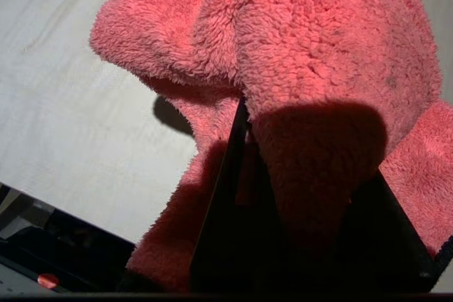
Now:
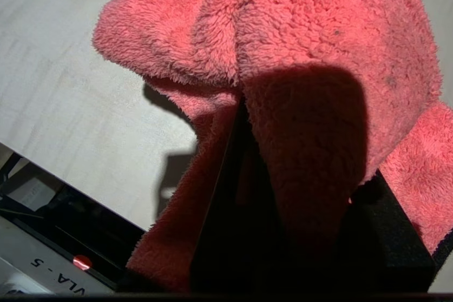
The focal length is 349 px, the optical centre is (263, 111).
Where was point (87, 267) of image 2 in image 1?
[53, 285]
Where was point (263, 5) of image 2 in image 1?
moved
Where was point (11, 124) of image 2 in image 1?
out of view
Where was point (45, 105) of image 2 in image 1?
out of view
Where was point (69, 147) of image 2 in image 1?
[1, 147]
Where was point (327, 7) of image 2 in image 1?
moved
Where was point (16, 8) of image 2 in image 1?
out of view
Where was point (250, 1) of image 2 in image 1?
moved
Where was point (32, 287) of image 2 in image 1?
out of view
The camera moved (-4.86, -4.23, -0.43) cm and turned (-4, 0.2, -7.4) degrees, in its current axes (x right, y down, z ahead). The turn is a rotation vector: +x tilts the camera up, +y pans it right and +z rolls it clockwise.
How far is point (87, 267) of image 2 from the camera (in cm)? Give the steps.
In image 1: (53, 285)
Lens distortion: small
With the camera's turn undone = (53, 285) rotated by (4, -0.2, 7.4) degrees = (39, 229)
Parallax in x = 39 − 87 = -48 px
Pixels from centre = 39 − 263 = -224 px
Depth = (focal length × move right − pixels from centre × move ahead) / parallax = (349 × (-4.86) − (-224) × (-0.43)) / (-48) = (-1696.14 − 96.32) / (-48) = -1792.46 / (-48) = 37.3 cm
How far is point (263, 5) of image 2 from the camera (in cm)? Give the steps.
In image 1: it moved, so can't triangulate
Depth by eye ≈ 8.4 cm
